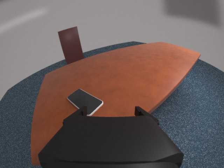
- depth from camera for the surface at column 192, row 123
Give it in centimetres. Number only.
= 67.5
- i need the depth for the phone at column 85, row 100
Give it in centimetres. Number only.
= 30.6
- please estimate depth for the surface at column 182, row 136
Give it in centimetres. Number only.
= 61.4
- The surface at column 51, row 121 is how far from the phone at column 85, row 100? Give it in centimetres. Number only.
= 15.6
